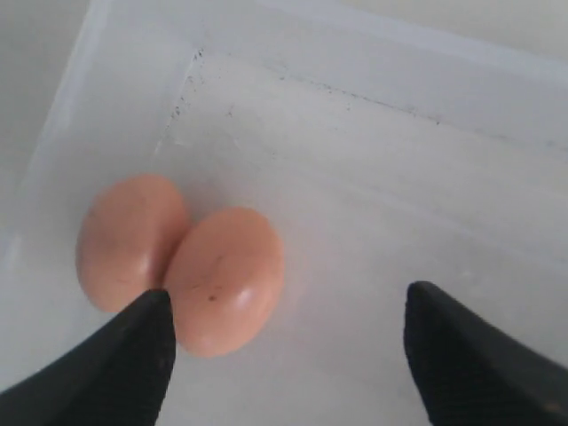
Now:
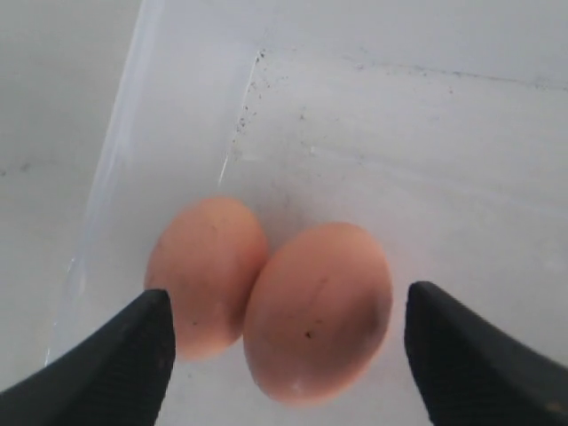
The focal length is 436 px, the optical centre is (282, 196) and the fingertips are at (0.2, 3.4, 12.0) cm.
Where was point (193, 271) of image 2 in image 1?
[122, 237]
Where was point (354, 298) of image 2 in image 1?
[252, 271]
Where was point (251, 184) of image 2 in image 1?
[180, 166]
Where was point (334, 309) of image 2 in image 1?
[235, 279]
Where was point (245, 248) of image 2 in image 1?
[169, 221]
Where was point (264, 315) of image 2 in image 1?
[180, 280]
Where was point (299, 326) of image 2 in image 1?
[207, 290]
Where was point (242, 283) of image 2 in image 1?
[164, 251]
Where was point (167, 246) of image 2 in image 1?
[100, 215]
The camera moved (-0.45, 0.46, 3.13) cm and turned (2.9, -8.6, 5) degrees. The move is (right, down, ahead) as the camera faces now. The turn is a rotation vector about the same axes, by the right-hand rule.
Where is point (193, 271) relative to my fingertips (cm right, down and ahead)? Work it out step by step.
Match in image 1: (122, 237)
Lens distortion: small
Corrected for the turn = (122, 237) rotated by (-2.9, 8.6, -5) degrees = (197, 268)
Disparity in x = 197 - 193 = 4 px, too small to triangulate
Depth by eye ~ 13.8 cm
Right of the camera = (x - centre x) * depth / focal length = (193 - 282) * 13.8 / 436 = -2.8 cm
Down from the camera = (y - centre y) * depth / focal length = (271 - 196) * 13.8 / 436 = 2.4 cm
Offset = (right, down, depth) - fingertips = (-2.8, 2.4, 13.8) - (0.2, 3.4, 12.0) = (-3.0, -1.0, 1.8) cm
If I closed now, would that point be between the fingertips? no
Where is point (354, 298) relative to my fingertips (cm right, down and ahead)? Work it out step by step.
Match in image 1: (252, 271)
Lens distortion: small
Corrected for the turn = (252, 271) rotated by (-2.9, 8.6, -5) degrees = (325, 294)
Disparity in x = 325 - 354 = -29 px
Pixels from centre = 325 - 282 = 43 px
Depth = (focal length * move right - pixels from centre * move ahead) / disparity = (436 * (-0.45) - 43 * 3.13) / (-29) = (-196.2 - 134.59) / (-29) = -330.79 / (-29) = 11.4 cm
Right of the camera = (x - centre x) * depth / focal length = (354 - 282) * 11.4 / 436 = 1.9 cm
Down from the camera = (y - centre y) * depth / focal length = (298 - 196) * 11.4 / 436 = 2.7 cm
Offset = (right, down, depth) - fingertips = (1.9, 2.7, 11.4) - (0.2, 3.4, 12.0) = (1.7, -0.7, -0.6) cm
If I closed now, would that point be between the fingertips? yes
